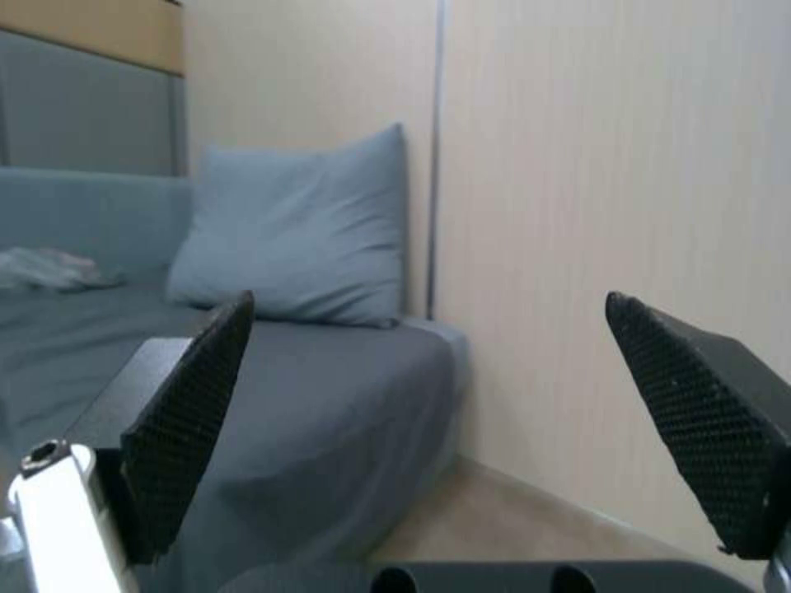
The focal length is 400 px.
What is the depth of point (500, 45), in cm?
91.3
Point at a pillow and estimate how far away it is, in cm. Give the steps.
Location: (297, 229)
Edge pixels: (193, 218), (404, 226)
Apparent span = sqrt((404 - 193)^2 + (226 - 218)^2) = 211 px
Physical span: about 59.5 cm
Depth = focal length * physical span / apparent span = 400 * 59.5 / 211 = 112.8 cm
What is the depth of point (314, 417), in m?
0.590
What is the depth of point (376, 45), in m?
1.114
